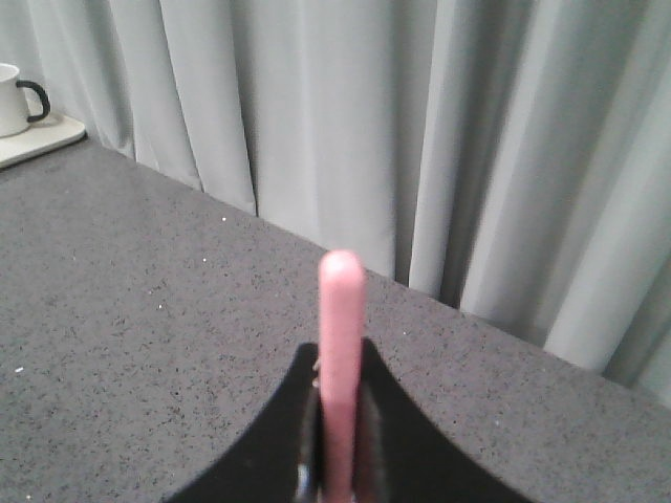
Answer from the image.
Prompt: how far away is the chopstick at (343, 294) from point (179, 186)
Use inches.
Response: 25.5 inches

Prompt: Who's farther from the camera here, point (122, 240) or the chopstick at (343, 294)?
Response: point (122, 240)

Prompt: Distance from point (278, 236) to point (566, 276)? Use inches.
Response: 12.2 inches

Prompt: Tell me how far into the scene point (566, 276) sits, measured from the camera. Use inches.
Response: 18.5 inches

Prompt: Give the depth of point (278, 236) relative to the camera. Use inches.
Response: 24.0 inches

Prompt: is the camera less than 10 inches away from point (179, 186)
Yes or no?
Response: no

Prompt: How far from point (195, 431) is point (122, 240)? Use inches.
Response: 10.9 inches

